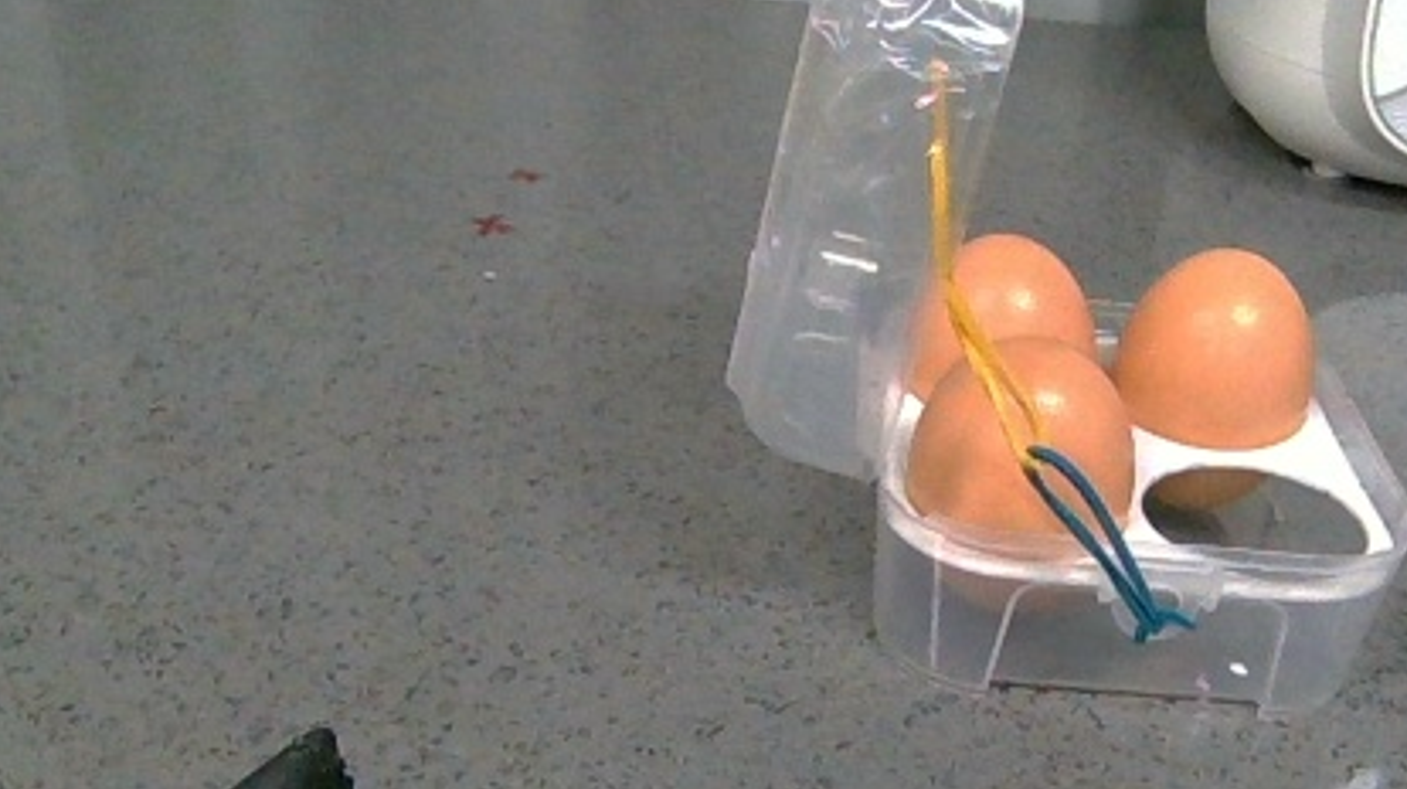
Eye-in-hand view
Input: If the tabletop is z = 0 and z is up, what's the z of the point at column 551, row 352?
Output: 0 mm.
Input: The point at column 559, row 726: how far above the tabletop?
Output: 0 mm.
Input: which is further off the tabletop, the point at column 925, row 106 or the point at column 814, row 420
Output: The point at column 925, row 106.
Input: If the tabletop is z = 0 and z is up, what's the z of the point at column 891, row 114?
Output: 111 mm.
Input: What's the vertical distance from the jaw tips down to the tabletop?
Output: 96 mm.
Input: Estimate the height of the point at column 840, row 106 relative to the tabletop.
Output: 111 mm.
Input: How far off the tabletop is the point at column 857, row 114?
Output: 110 mm.
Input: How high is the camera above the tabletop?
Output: 168 mm.
